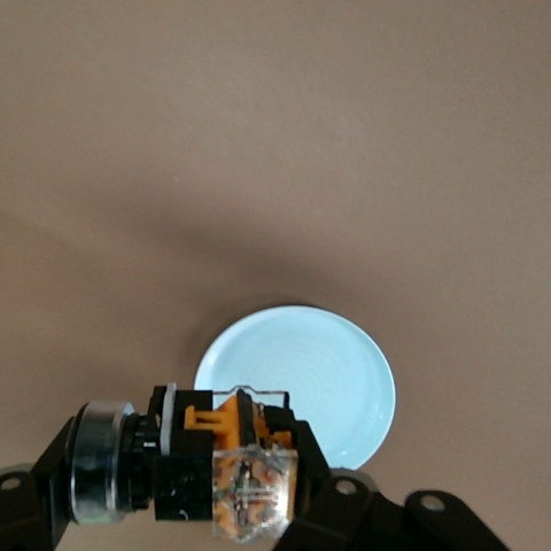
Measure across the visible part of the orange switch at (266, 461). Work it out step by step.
Real size ≈ 2.4 cm
Opposite edges: (214, 477), (297, 452)
Apparent size = √((297 - 214)² + (477 - 452)²) = 87 px
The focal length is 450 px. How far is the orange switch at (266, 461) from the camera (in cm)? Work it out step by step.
Depth = focal length × real size / apparent size = 450 × 2.4 / 87 = 12.4 cm
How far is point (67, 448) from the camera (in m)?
0.129
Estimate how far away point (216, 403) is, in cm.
16.9
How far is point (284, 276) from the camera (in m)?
0.404
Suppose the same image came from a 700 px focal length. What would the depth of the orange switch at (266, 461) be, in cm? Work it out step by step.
Depth = focal length × real size / apparent size = 700 × 2.4 / 87 = 19.3 cm
